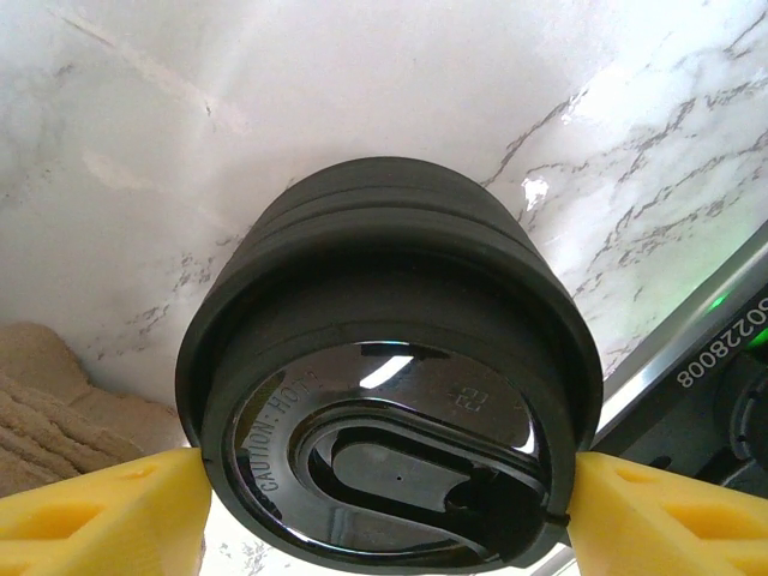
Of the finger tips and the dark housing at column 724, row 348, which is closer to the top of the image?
The dark housing at column 724, row 348.
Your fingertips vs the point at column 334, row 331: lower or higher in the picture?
Lower.
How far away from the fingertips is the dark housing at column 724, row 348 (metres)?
0.116 metres.
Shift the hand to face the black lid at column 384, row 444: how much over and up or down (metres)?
Left: 0.000 metres / up: 0.010 metres.
